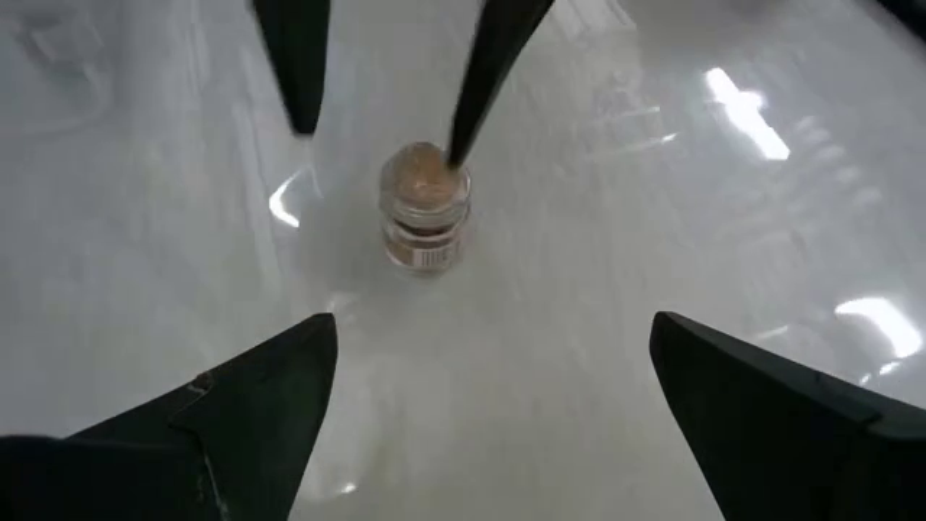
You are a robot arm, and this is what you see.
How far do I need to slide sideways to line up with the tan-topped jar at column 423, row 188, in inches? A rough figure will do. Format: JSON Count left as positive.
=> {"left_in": 1}
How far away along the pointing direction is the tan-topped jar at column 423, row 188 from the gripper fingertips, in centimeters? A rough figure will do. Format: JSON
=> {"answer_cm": 9}
